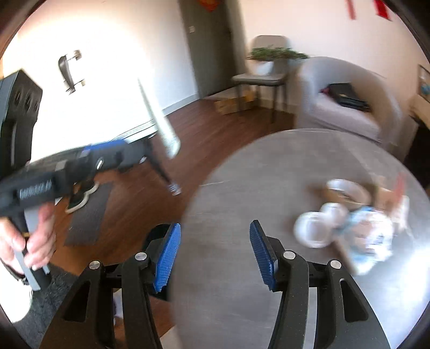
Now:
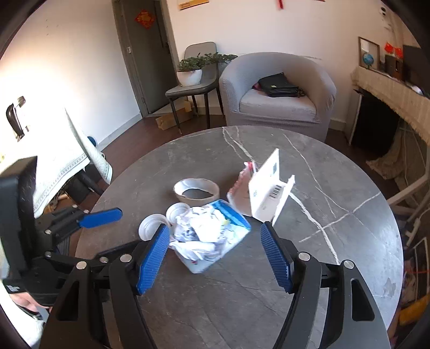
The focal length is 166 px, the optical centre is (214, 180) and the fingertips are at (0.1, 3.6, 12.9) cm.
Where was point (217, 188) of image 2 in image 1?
[363, 194]
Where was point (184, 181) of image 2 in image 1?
[336, 181]
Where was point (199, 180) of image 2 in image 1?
[350, 183]
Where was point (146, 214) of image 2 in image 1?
[293, 209]
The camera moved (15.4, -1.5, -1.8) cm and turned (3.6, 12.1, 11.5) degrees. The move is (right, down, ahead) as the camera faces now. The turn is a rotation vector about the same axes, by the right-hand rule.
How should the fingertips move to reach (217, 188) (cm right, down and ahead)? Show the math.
Same point in image 1: (363, 194)
Lens distortion: too large to triangulate
Estimated depth ≈ 19.6 cm
Right of the camera = (x - centre x) * depth / focal length = (217 - 214) * 19.6 / 166 = 0.4 cm
Down from the camera = (y - centre y) * depth / focal length = (188 - 180) * 19.6 / 166 = 0.9 cm
From the fingertips = (right, down, depth) - fingertips = (0.4, 0.9, 19.6) - (0.1, 3.6, 12.9) = (0.3, -2.7, 6.7) cm
Between the fingers? no
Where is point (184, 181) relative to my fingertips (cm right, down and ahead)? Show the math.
Same point in image 1: (336, 181)
Lens distortion: too large to triangulate
Estimated depth ≈ 21.7 cm
Right of the camera ≈ -4.0 cm
Down from the camera ≈ 0.0 cm
From the fingertips = (right, down, depth) - fingertips = (-4.0, 0.0, 21.7) - (0.1, 3.6, 12.9) = (-4.1, -3.6, 8.8) cm
Between the fingers? no
